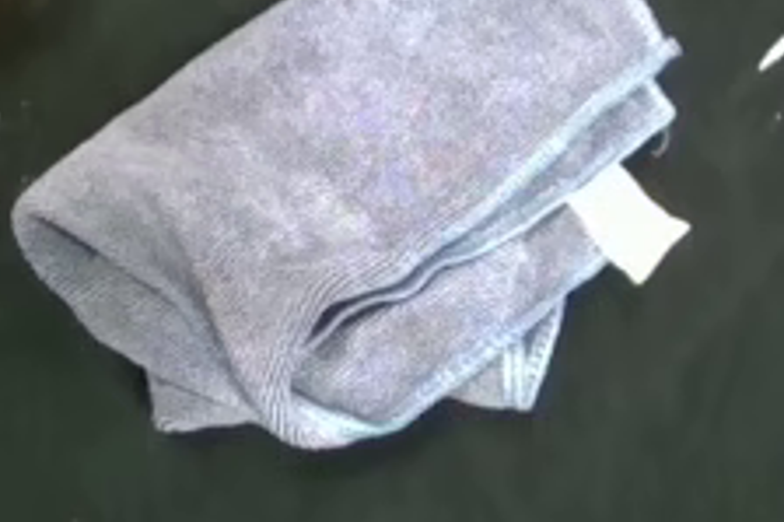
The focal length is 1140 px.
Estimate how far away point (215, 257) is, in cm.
24.1
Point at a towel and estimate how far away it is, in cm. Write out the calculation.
Position in the image: (365, 180)
Endpoints: (265, 11), (527, 405)
Size in pixels = √((527 - 265)² + (405 - 11)²) = 473 px
Physical size ≈ 12.0 cm
Distance from the camera = focal length · physical size / size in pixels = 1140 · 12.0 / 473 = 28.9 cm
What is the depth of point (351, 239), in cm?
26.5
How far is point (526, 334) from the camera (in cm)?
29.0
